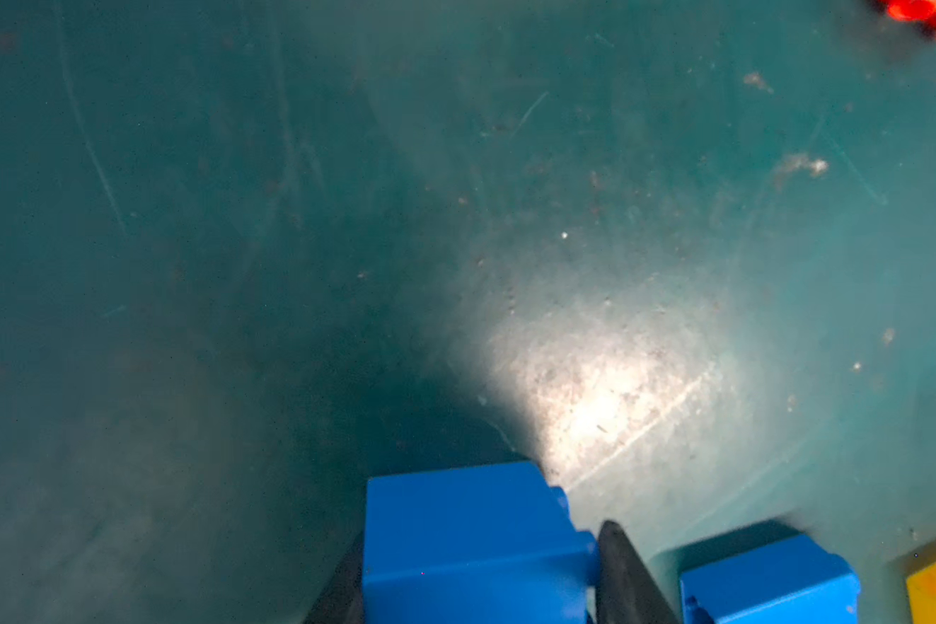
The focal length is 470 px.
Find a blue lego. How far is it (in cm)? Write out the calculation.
Pixel: (480, 574)
Edges: (364, 558), (598, 558)
Size in the image = 598 - 364 = 234 px
True size: about 3.9 cm
Depth = focal length * true size / size in the image = 470 * 3.9 / 234 = 7.8 cm
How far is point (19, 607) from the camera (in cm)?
9.5
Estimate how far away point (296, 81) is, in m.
0.094
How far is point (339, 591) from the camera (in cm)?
7.5
